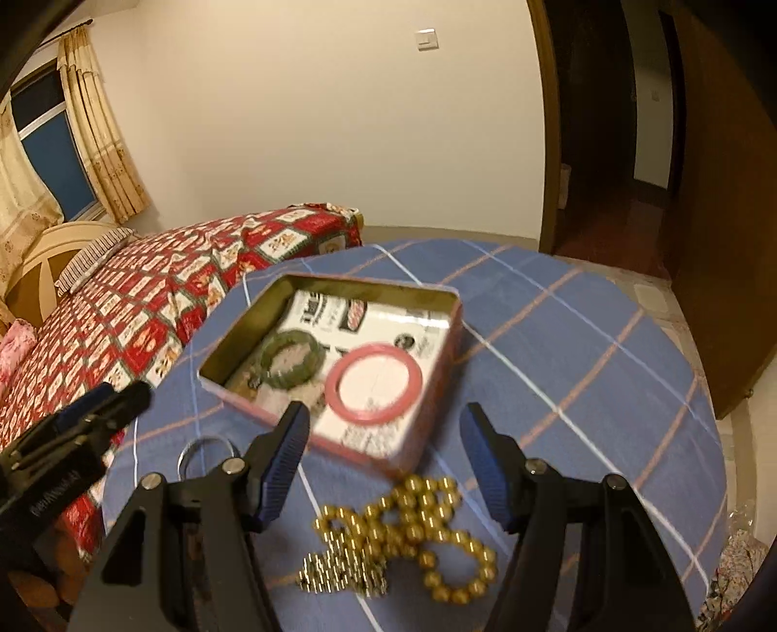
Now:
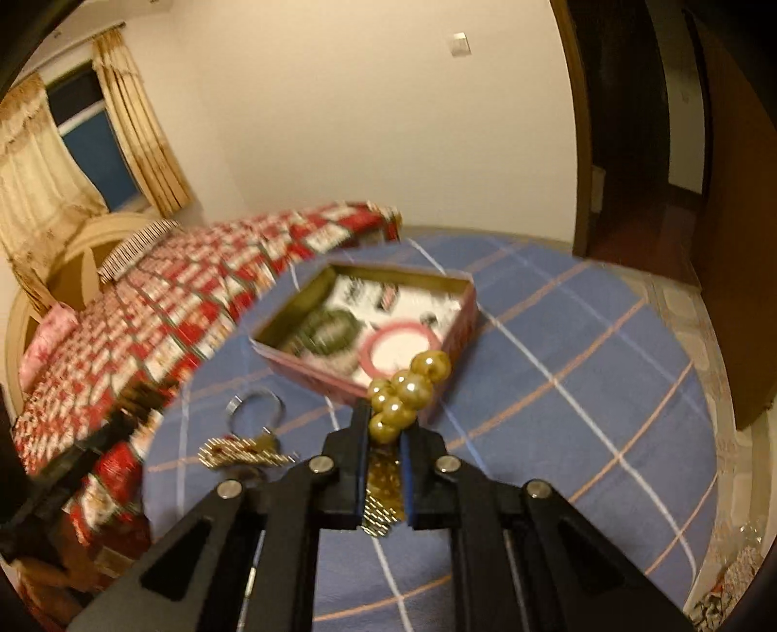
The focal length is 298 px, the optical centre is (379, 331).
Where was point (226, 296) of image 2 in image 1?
[174, 314]
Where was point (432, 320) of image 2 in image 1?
[409, 342]
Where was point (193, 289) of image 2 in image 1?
[142, 305]
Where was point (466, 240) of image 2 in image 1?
[441, 245]
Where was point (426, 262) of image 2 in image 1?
[399, 272]
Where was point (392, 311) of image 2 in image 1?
[360, 332]
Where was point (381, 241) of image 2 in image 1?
[342, 247]
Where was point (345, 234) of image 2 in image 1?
[302, 238]
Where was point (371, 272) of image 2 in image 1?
[334, 284]
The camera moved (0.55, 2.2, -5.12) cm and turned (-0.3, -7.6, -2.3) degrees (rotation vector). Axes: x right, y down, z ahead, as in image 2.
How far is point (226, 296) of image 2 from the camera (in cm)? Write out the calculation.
Same point in image 1: (174, 314)
Lens distortion: too large to triangulate
Depth ≈ 48.0 cm
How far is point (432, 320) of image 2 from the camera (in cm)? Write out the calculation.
Same point in image 1: (409, 342)
Lens distortion: small
Corrected for the turn = (409, 342) rotated by (0.3, 7.6, 2.3) degrees = (449, 343)
Disparity in y = 343 − 320 = 23 px
Pixels from centre = 343 − 331 = 12 px
Depth = (focal length × move down − pixels from centre × move ahead) / disparity = (298 × 2.2 − 12 × (-5.12)) / 23 = (655.6 − (-61.44)) / 23 = 717.04 / 23 = 31.2 cm
